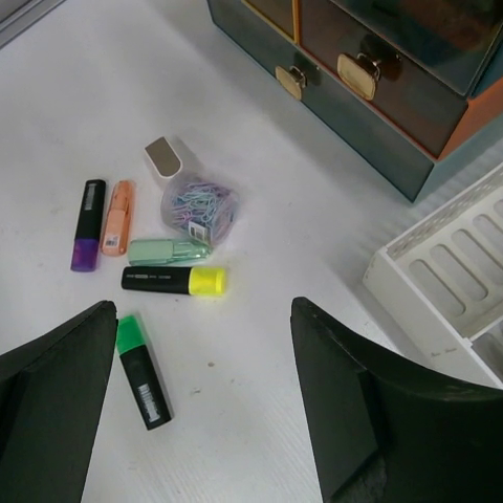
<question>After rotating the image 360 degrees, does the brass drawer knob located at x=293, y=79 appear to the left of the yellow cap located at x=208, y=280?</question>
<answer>no</answer>
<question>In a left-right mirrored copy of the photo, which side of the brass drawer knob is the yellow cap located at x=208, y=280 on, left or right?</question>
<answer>right</answer>
